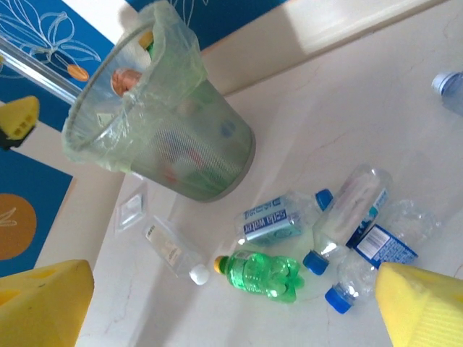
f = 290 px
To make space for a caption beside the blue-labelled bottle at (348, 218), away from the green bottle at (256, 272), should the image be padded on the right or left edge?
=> right
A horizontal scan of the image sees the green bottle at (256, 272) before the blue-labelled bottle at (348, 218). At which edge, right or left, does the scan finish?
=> right
